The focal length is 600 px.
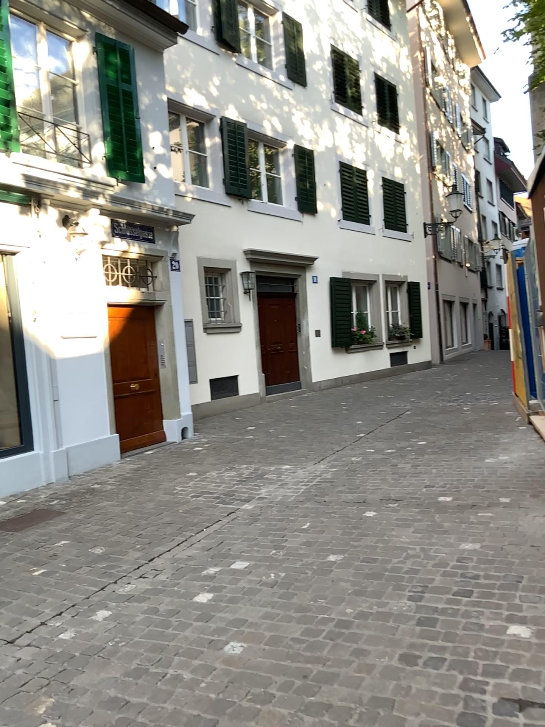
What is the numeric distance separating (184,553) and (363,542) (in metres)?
1.14

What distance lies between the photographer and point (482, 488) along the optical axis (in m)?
4.61

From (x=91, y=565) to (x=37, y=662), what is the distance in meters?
1.16

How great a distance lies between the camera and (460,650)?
7.94 ft

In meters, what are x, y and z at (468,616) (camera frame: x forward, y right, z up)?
(2.68, 0.87, -1.16)

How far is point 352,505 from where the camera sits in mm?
4547

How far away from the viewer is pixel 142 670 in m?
2.52

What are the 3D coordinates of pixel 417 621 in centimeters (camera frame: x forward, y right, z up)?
(269, 65, -118)

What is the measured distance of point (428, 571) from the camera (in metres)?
3.22

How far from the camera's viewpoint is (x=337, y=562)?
11.4 ft

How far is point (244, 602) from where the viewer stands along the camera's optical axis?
309 centimetres

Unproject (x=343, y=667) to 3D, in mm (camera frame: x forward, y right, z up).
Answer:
(2395, 286, -1234)

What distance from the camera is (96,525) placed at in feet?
15.4

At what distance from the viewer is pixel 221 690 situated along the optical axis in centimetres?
232
